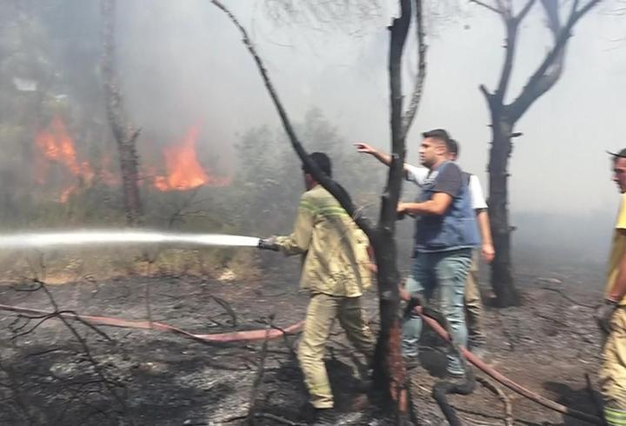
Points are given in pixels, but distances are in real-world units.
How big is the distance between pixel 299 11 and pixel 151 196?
3.79 meters

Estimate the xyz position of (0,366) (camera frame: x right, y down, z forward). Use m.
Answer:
(-1.65, 0.81, 2.99)

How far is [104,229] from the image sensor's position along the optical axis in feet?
25.7

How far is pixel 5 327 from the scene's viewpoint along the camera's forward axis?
4.93 meters

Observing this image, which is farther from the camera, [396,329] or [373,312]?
[373,312]

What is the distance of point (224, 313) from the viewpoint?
214 inches

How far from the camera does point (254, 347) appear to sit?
443 cm

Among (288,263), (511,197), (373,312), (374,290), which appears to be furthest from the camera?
(511,197)

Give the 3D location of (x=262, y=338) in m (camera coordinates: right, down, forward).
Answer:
(-0.40, 1.00, 4.48)

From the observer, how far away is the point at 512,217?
13.8 m

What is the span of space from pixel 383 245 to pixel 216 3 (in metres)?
1.58

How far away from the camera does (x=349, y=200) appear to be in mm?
3111

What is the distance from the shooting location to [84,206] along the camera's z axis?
7.93 meters

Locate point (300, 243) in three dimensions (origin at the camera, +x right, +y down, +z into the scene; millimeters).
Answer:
(-75, 183, 3346)

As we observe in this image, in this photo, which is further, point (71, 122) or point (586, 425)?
point (71, 122)

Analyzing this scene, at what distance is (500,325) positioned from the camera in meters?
5.07

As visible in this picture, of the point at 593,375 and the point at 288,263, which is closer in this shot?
the point at 593,375

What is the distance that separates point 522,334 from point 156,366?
3.04 meters

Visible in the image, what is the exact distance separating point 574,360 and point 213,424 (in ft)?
9.18

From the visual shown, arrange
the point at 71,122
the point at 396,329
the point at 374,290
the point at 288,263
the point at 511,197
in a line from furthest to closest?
the point at 511,197
the point at 71,122
the point at 288,263
the point at 374,290
the point at 396,329

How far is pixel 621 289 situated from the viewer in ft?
9.15

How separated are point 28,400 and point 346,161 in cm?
794

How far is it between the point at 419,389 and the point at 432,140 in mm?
1634
